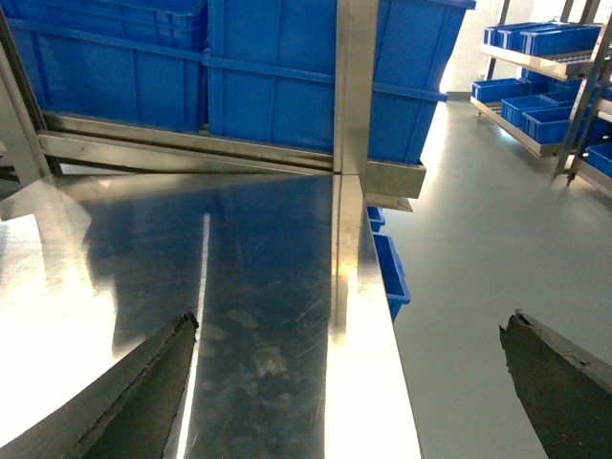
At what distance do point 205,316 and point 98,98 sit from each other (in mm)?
658

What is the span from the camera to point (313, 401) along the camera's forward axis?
315 mm

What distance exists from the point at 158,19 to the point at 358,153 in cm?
46.4

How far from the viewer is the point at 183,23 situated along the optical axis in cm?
73.5

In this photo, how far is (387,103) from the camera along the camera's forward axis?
29.70 inches

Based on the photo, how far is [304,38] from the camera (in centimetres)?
69.7

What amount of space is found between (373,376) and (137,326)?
239mm

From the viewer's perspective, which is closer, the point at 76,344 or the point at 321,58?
the point at 76,344

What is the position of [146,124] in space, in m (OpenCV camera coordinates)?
(-0.362, -0.249, 0.837)

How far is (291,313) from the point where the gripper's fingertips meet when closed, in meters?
0.314

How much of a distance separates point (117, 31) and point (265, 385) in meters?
0.760

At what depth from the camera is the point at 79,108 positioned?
0.825 meters

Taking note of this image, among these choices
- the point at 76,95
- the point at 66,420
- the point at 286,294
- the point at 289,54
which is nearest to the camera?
the point at 66,420

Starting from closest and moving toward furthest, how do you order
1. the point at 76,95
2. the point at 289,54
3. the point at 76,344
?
the point at 76,344 → the point at 289,54 → the point at 76,95

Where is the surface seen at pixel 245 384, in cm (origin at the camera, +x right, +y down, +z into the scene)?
(-5.8, 12.6, 32.9)

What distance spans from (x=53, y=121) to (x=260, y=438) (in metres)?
0.767

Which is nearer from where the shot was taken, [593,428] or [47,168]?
[593,428]

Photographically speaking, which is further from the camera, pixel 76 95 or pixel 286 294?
pixel 76 95

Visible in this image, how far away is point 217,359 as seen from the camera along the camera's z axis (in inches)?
13.91

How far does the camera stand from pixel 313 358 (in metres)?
0.355

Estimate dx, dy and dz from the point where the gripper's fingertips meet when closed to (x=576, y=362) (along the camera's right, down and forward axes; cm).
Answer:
(4.4, 0.2, -2.5)

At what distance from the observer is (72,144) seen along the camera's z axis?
0.732 metres

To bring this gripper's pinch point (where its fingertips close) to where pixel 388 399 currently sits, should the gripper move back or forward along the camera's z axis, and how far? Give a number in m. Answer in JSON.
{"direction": "forward", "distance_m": 0.216}

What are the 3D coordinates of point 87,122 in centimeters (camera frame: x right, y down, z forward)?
(-44.3, -22.8, 75.3)

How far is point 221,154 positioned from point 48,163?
1.100ft

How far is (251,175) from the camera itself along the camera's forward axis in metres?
0.745

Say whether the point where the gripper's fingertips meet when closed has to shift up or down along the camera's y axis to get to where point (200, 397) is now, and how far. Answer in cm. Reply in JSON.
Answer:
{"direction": "down", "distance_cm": 10.9}
